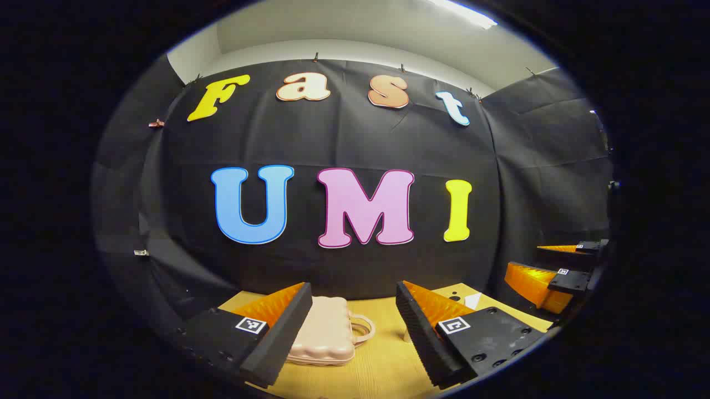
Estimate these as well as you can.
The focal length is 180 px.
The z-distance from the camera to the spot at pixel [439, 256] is 70.6cm.
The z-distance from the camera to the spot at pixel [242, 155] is 54.2cm.
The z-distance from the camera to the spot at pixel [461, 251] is 72.9cm.
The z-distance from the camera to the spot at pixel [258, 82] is 55.0cm.
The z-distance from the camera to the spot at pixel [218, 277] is 56.7cm.
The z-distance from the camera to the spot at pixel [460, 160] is 73.4cm.
